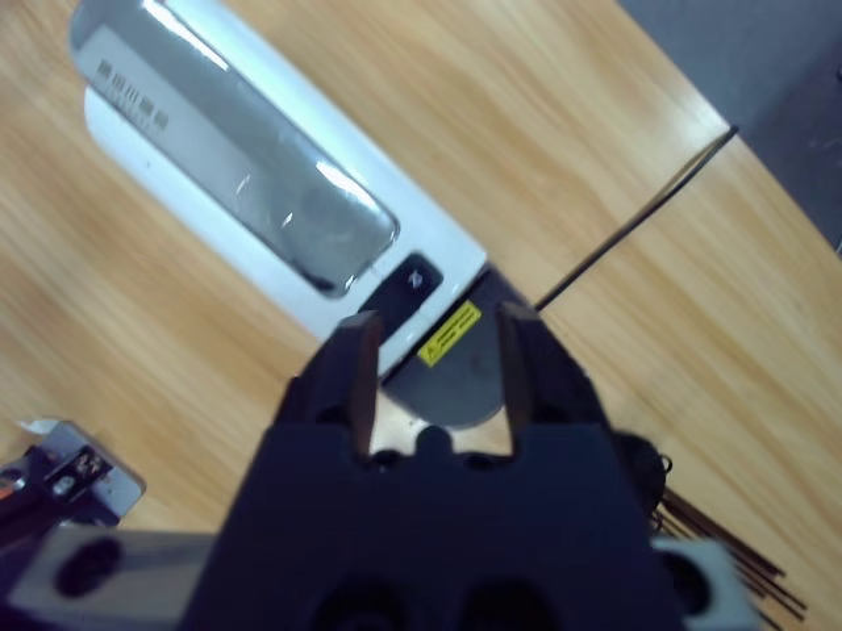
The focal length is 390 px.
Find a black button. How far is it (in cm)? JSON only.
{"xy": [399, 296], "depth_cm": 18.0}
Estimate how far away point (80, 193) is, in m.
0.373
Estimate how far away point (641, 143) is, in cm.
39.9
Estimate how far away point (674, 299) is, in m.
0.416
